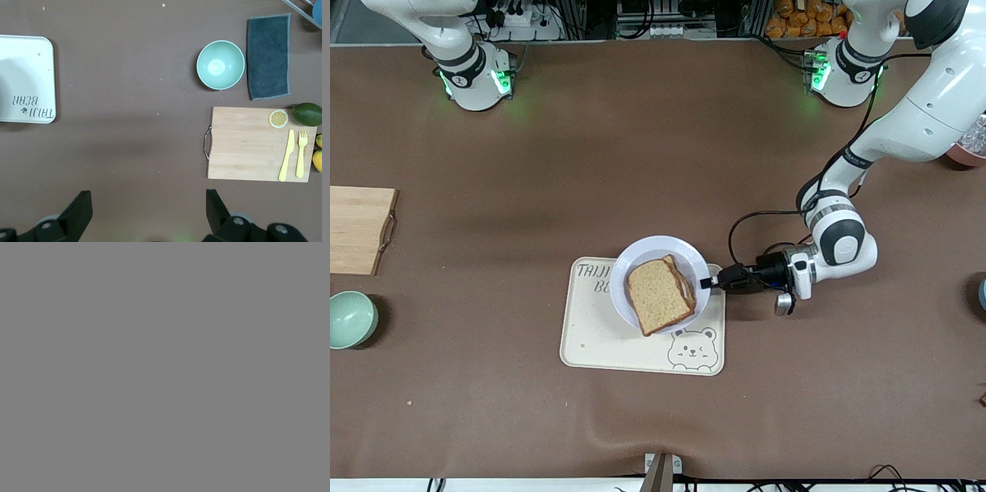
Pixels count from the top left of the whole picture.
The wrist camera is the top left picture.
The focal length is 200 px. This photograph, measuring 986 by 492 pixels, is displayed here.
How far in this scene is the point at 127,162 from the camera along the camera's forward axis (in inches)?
25.48

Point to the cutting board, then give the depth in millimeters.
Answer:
(251, 143), 619 millimeters

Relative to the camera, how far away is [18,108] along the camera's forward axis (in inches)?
24.47

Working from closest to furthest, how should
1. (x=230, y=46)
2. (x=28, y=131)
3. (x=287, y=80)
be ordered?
(x=230, y=46) → (x=287, y=80) → (x=28, y=131)

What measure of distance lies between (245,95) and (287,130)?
17.6 cm

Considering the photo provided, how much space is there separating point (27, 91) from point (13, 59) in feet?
0.339

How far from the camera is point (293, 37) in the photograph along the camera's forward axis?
569mm

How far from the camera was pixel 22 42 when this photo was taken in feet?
1.923

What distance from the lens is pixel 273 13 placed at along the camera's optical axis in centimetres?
55.9

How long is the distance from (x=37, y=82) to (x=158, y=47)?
0.395 meters

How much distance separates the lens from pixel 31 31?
0.583 meters

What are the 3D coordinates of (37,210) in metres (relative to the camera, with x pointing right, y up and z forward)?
(-0.445, -0.317, 0.685)

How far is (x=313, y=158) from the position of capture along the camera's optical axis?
61.6 cm

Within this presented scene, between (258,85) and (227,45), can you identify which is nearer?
(227,45)

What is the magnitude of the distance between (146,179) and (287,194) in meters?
0.480

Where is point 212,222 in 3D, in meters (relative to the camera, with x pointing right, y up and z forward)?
(0.034, -0.067, 0.128)

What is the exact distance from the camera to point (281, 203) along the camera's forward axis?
65.6 cm

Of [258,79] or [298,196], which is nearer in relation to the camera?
[258,79]
